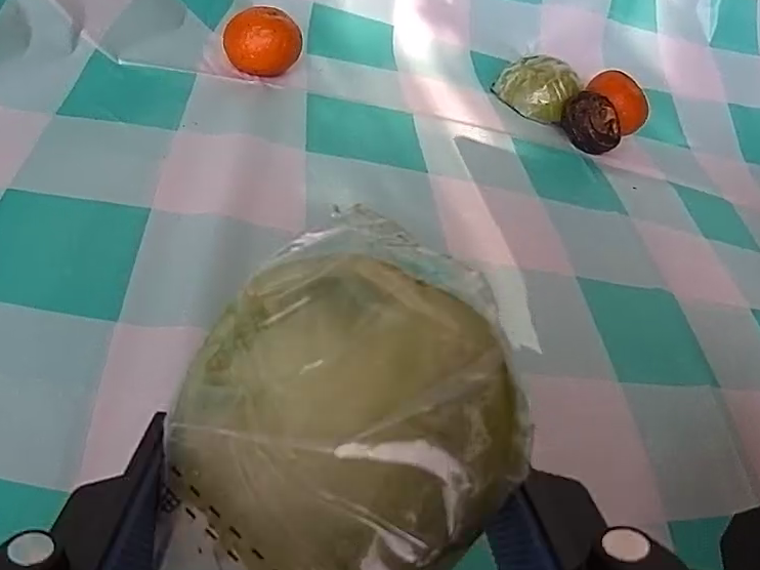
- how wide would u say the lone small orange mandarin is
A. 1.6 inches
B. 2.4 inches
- A
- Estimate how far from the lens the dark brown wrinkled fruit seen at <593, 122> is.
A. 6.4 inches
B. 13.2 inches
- B
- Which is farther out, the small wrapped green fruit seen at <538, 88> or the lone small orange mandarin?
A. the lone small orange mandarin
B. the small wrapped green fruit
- B
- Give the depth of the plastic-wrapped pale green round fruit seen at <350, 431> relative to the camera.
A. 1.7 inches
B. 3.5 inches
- B
